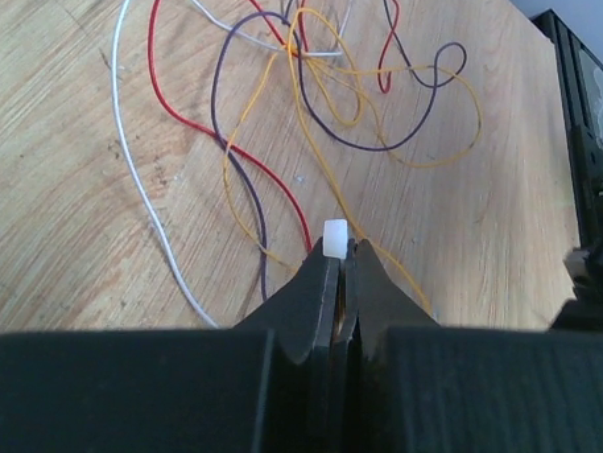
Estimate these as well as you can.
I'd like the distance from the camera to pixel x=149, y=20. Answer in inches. About 10.1 in
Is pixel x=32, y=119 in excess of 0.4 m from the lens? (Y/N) N
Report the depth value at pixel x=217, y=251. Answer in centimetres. About 22.9 cm
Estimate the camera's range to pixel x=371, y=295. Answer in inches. About 3.8 in
